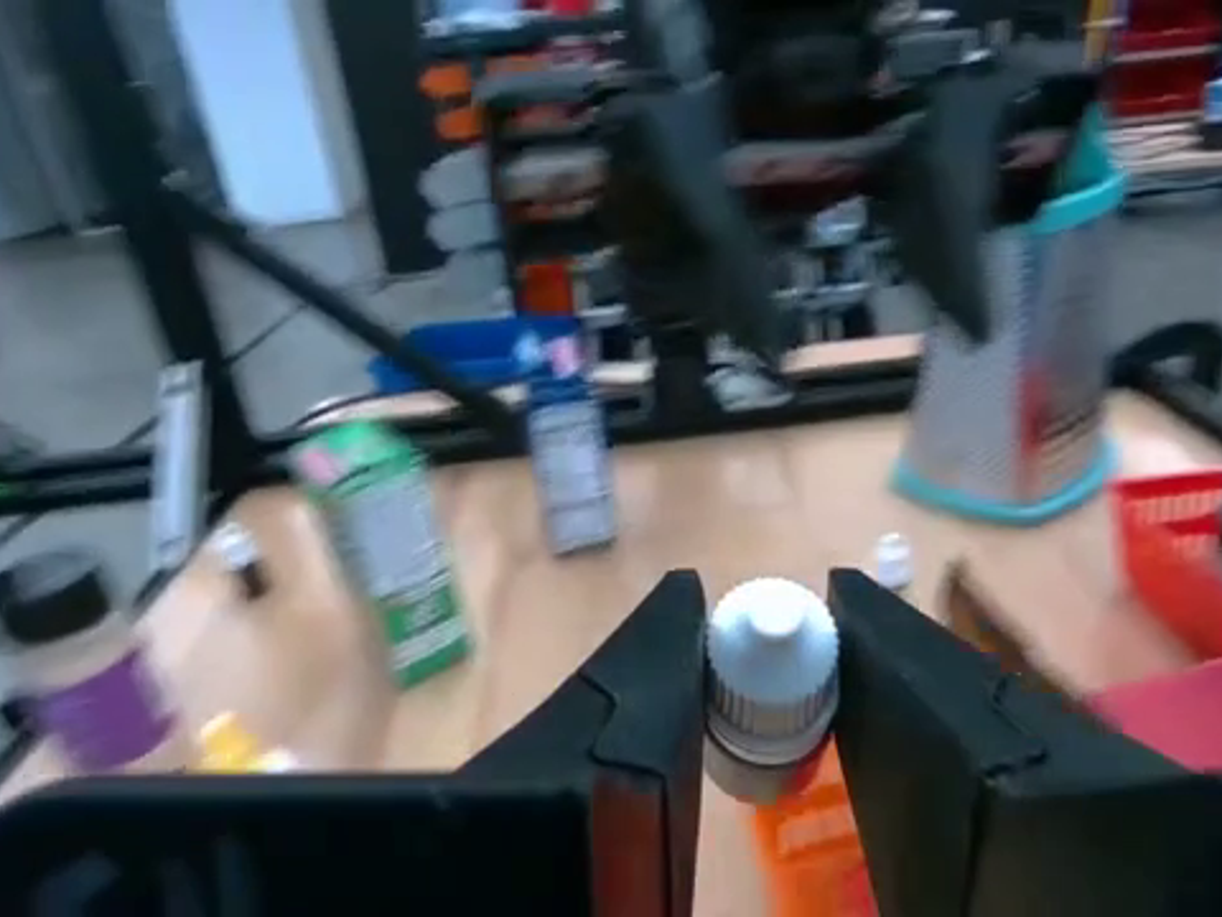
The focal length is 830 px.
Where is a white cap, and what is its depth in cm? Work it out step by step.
Position in the image: (770, 635)
Edge pixels: (772, 579), (772, 765)
Apparent span = 765 − 579 = 186 px
Physical span ≈ 2.0 cm
Distance from the camera = focal length × physical span / apparent span = 830 × 2.0 / 186 = 8.9 cm
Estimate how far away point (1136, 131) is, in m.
2.37
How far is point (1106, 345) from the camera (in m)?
0.52
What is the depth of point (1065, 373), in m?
0.49
